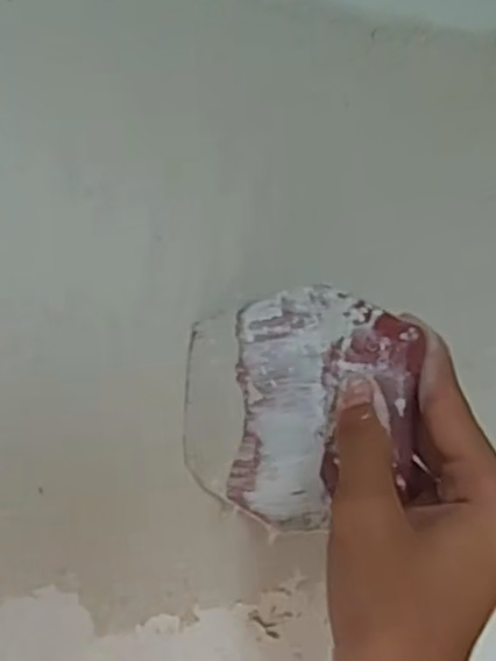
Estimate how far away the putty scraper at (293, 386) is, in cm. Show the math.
Opposite edges: (183, 408), (417, 408)
Real span: about 9.6 cm
Span in the image = 417 - 183 = 234 px
Focal length: about 760 px
Distance from the camera = focal length * real span / span in the image = 760 * 9.6 / 234 = 31.2 cm
